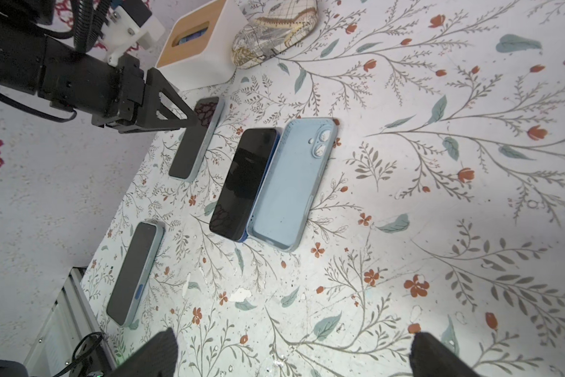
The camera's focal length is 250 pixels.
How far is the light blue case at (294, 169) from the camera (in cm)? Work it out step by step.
True size ≈ 15.1 cm
Edge pixels: (269, 243), (313, 118)
Size in pixels = √((313 − 269)² + (243 − 118)²) = 133 px
Depth = focal length × true size / size in pixels = 250 × 15.1 / 133 = 28.4 cm
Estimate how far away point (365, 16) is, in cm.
31.6
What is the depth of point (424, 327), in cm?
18.3
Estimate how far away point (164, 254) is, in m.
0.380
